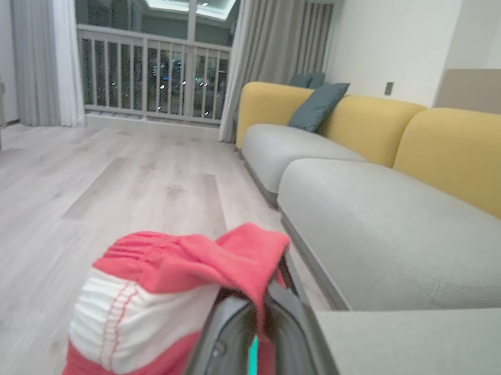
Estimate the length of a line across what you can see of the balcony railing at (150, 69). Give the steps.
Actual size ~ 97.0 cm
Opposite edges: (146, 118), (154, 35)
Size in pixels = sqrt((154 - 146)**2 + (118 - 35)**2) = 83 px
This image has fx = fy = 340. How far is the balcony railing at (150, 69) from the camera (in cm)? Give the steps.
Depth = focal length * actual size / size in pixels = 340 * 97.0 / 83 = 397.3 cm
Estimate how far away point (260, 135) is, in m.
2.37
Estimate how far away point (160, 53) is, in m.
4.00
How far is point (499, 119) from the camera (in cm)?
127.2
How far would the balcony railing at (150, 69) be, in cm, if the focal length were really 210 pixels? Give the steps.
Depth = focal length * actual size / size in pixels = 210 * 97.0 / 83 = 245.4 cm
